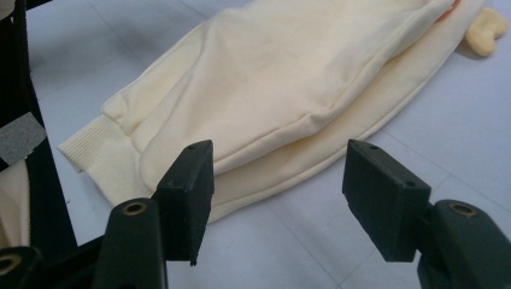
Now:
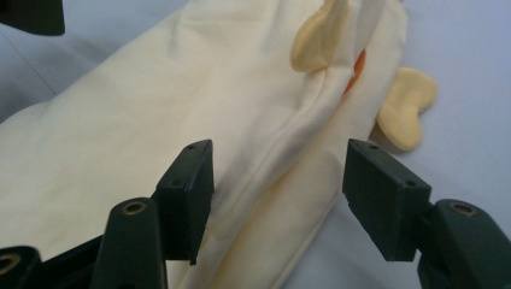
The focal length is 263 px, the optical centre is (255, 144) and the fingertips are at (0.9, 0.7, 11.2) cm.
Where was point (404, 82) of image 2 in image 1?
[486, 16]
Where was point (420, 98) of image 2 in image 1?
[496, 27]
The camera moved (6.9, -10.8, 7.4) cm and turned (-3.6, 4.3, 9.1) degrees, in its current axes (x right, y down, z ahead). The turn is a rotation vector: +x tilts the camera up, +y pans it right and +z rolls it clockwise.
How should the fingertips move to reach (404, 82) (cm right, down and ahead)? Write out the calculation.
Match in image 1: (486, 16)
Lens distortion: small
Without the rotation = (486, 16) rotated by (3.6, -4.3, -9.1) degrees = (437, -30)
Parallax in y = -30 - 82 = -112 px
Pixels from centre = -30 - 144 = -174 px
Depth = (focal length * move down - pixels from centre * move ahead) / parallax = (263 * (-10.8) - (-174) * 7.4) / (-112) = (-2840.4 - (-1287.6)) / (-112) = -1552.8 / (-112) = 13.9 cm
Right of the camera = (x - centre x) * depth / focal length = (404 - 255) * 13.9 / 263 = 7.9 cm
Down from the camera = (y - centre y) * depth / focal length = (82 - 144) * 13.9 / 263 = -3.3 cm
From the fingertips = (right, down, depth) - fingertips = (7.9, -3.3, 13.9) - (0.9, 0.7, 11.2) = (7.0, -4.0, 2.7) cm
Is that point where the fingertips would close? no
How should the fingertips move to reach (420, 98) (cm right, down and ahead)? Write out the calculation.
Match in image 1: (496, 27)
Lens distortion: small
Without the rotation = (496, 27) rotated by (3.6, -4.3, -9.1) degrees = (448, -20)
Parallax in y = -20 - 98 = -118 px
Pixels from centre = -20 - 144 = -164 px
Depth = (focal length * move down - pixels from centre * move ahead) / parallax = (263 * (-10.8) - (-164) * 7.4) / (-118) = (-2840.4 - (-1213.6)) / (-118) = -1626.8 / (-118) = 13.8 cm
Right of the camera = (x - centre x) * depth / focal length = (420 - 255) * 13.8 / 263 = 8.7 cm
Down from the camera = (y - centre y) * depth / focal length = (98 - 144) * 13.8 / 263 = -2.4 cm
From the fingertips = (right, down, depth) - fingertips = (8.7, -2.4, 13.8) - (0.9, 0.7, 11.2) = (7.8, -3.1, 2.6) cm
Is that point where the fingertips would close? no
